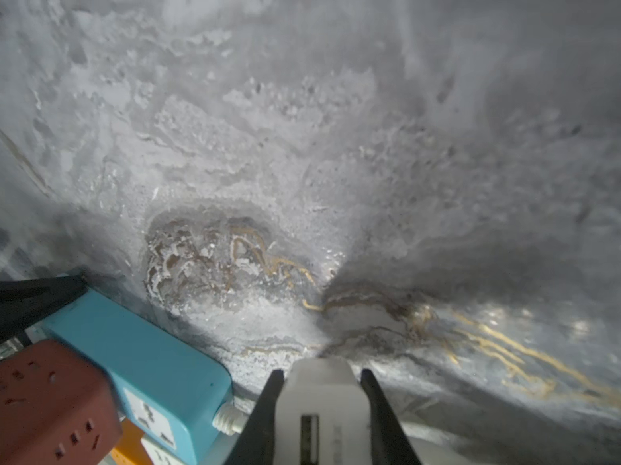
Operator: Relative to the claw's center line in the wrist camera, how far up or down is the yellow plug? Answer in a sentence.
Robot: The gripper's vertical error to the yellow plug, expressed in its own frame, is 16.6 cm down.
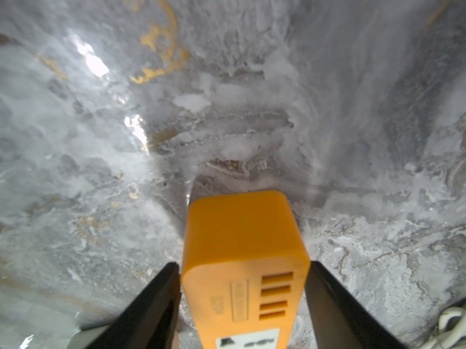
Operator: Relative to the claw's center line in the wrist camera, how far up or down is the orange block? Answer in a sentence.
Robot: The gripper's vertical error to the orange block, expressed in its own frame, is 3.1 cm up.
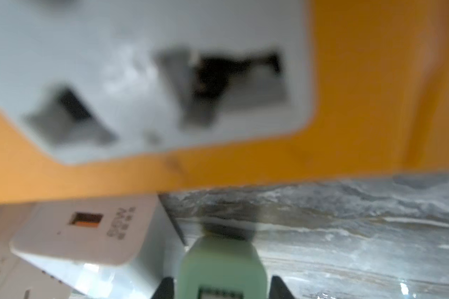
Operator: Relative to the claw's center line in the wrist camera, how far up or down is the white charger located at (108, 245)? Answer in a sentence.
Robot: The gripper's vertical error to the white charger located at (108, 245), expressed in its own frame, is 2.9 cm up.
